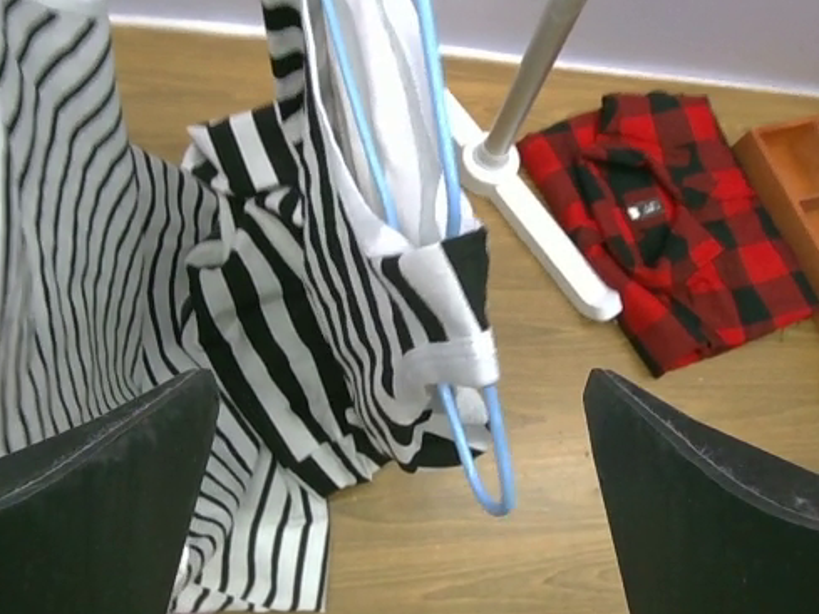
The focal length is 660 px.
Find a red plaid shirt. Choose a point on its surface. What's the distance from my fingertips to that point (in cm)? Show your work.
Where the fingertips would meet: pixel (400, 385), depth ≈ 14.9 cm
Red plaid shirt: pixel (642, 181), depth ≈ 65.5 cm
Ahead = object depth − fingertip depth = 65.5 − 14.9 = 50.6 cm
Right of the fingertips ≈ 22.1 cm
Down from the fingertips ≈ -14.0 cm
Total distance = √(ahead² + right² + down²) = √(50.6² + 22.1² + (-14.0)²) = 57.0 cm
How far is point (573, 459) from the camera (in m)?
0.561
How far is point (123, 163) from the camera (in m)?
0.390
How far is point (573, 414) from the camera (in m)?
0.576
